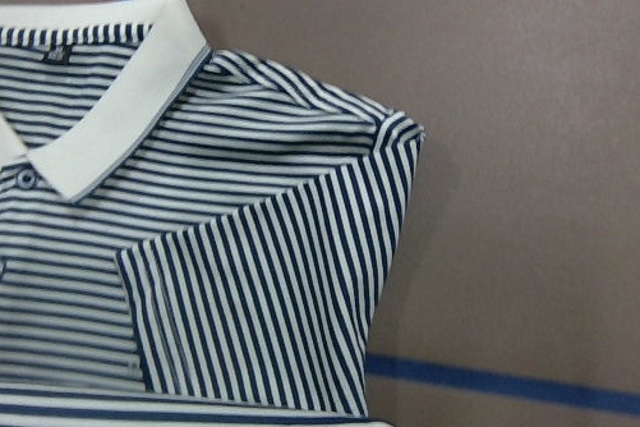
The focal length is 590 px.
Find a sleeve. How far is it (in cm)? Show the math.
Position in the image: (253, 302)
Endpoints: (156, 237), (388, 265)
Size in pixels = sqrt((388 - 156)**2 + (265 - 237)**2) = 234 px
True size ~ 11.4 cm
Distance = focal length * true size / size in pixels = 590 * 11.4 / 234 = 28.7 cm
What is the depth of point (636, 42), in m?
0.312
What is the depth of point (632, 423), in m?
0.261
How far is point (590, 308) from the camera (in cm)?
27.7
